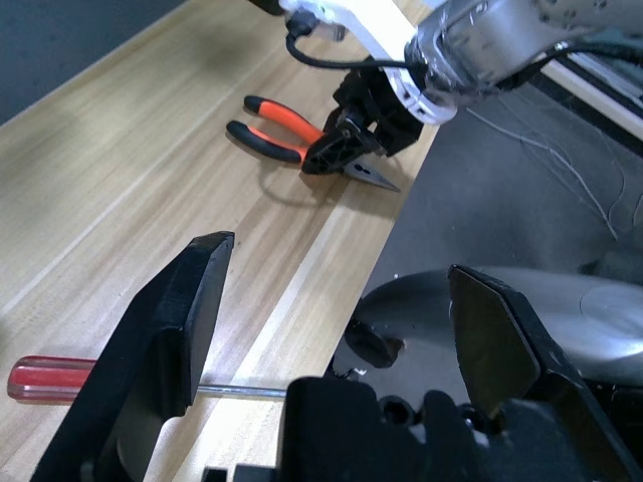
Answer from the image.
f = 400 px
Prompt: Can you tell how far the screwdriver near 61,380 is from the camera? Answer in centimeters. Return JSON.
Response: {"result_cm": 21.9}

